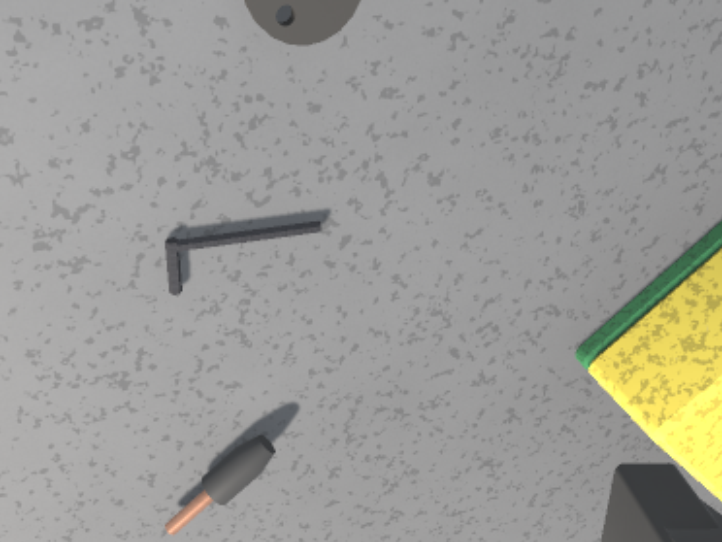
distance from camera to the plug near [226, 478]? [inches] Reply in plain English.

The depth is 8.2 in.

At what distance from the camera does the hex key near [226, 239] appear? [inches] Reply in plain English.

Roughly 7.0 in.

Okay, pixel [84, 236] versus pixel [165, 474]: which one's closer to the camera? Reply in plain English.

Pretty sure it's pixel [84, 236].

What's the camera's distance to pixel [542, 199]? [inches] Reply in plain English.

It's about 8.2 in away.

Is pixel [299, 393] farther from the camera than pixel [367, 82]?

yes

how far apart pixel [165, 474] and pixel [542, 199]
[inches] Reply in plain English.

About 4.8 in, straight-line.

